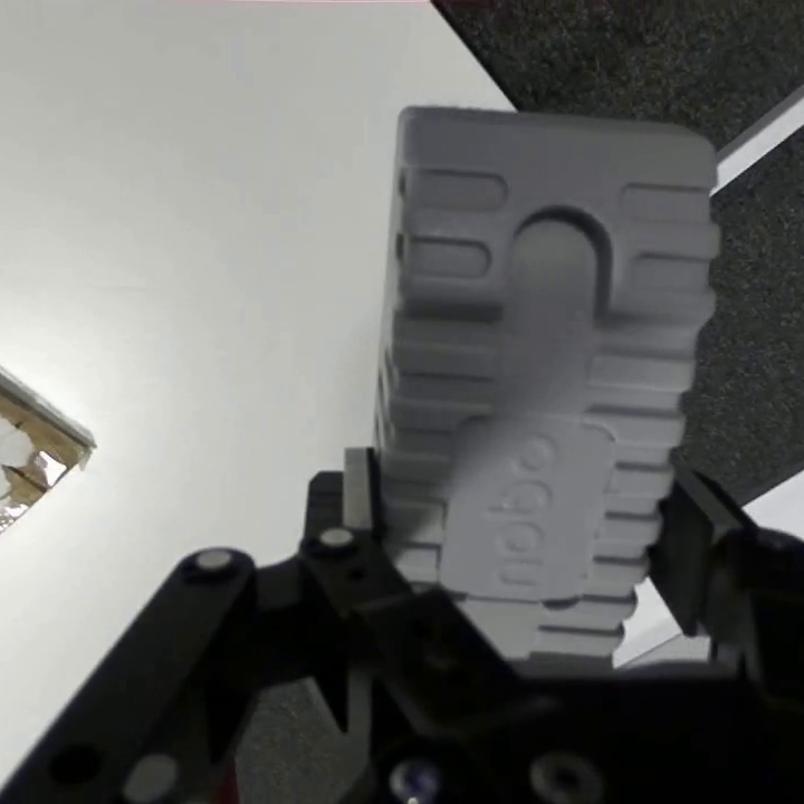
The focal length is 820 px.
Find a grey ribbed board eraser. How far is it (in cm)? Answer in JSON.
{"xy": [551, 299], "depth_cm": 13.9}
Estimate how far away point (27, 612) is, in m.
0.341
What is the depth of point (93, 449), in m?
0.297
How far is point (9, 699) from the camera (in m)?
0.371
